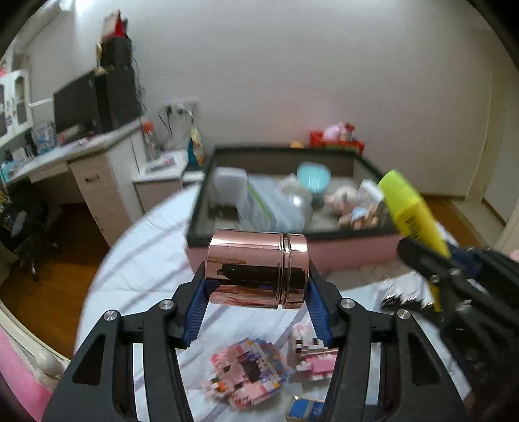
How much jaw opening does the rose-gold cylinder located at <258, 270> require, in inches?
roughly 2.0 in
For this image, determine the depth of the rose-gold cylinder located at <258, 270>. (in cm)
roughly 9.2 cm
